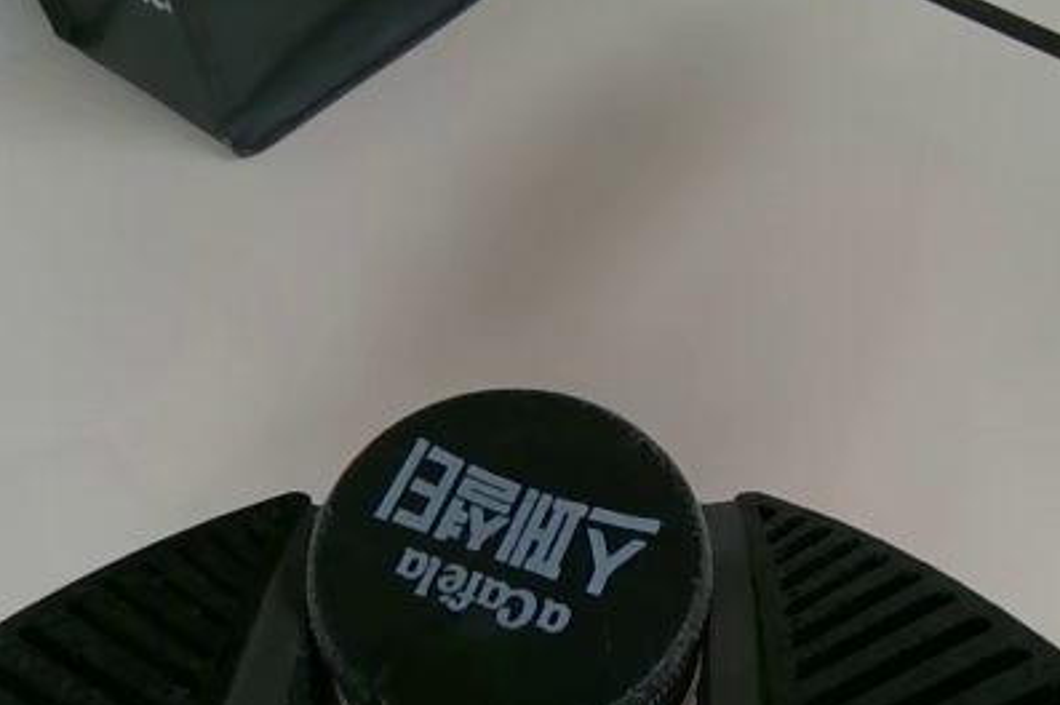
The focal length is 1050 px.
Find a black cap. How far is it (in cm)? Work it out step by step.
Location: (508, 551)
Edge pixels: (311, 595), (708, 595)
Size in pixels = 708 - 311 = 397 px
Real size ~ 3.9 cm
Depth = focal length * real size / size in pixels = 1050 * 3.9 / 397 = 10.3 cm
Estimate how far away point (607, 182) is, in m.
0.434
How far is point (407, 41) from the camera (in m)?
0.479
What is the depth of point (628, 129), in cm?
45.1
